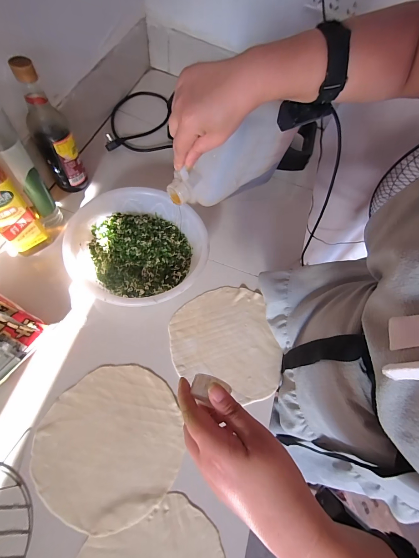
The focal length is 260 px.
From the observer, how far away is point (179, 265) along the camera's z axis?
1.708ft

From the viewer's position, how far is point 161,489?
0.394m

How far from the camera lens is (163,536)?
0.372m

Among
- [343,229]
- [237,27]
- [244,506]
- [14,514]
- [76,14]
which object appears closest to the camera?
[244,506]

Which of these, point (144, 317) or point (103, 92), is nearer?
point (144, 317)

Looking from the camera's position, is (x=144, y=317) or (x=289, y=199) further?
(x=289, y=199)

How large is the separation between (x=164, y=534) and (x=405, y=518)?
1.167ft

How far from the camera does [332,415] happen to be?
334mm

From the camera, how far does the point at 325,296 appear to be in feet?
1.267

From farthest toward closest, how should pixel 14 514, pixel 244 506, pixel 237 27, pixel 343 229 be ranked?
pixel 343 229 > pixel 237 27 > pixel 14 514 > pixel 244 506

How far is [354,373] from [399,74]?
330mm

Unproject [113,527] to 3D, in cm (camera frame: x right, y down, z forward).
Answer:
(-13.2, 34.7, 36.4)

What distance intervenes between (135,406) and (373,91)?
0.544 meters

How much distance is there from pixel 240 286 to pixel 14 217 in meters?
0.416

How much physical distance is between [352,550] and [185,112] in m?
0.400

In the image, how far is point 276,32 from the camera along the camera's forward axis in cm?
73.8

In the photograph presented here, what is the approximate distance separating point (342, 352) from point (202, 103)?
0.310 m

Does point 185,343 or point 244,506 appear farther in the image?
point 185,343

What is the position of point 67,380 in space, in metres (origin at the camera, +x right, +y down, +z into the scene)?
(-0.232, 0.166, 0.434)

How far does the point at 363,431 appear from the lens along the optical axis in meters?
0.286

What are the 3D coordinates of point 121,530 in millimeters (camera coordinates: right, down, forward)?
(-122, 353, 365)

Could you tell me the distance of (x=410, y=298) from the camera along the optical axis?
19.1cm

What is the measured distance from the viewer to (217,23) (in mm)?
724
